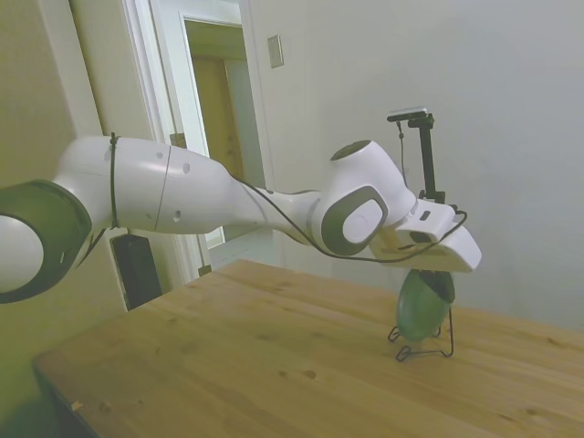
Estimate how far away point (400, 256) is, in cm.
63.9
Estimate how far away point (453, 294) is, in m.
0.647
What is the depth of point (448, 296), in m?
0.642
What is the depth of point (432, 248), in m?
0.566
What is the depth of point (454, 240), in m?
0.524
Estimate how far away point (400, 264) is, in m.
0.656
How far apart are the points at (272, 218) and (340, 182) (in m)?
0.133
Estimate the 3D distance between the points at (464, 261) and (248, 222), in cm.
32.9
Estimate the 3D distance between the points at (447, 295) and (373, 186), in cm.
27.1
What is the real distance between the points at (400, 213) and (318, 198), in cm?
12.7
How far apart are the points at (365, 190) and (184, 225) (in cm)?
25.1
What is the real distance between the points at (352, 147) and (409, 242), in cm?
17.1
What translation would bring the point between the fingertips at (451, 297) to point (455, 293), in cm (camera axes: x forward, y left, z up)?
-0.6, -0.6, 0.8
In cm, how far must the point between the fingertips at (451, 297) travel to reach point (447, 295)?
2.3
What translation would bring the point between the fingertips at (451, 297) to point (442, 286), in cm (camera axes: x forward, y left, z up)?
-2.6, 2.8, 2.5
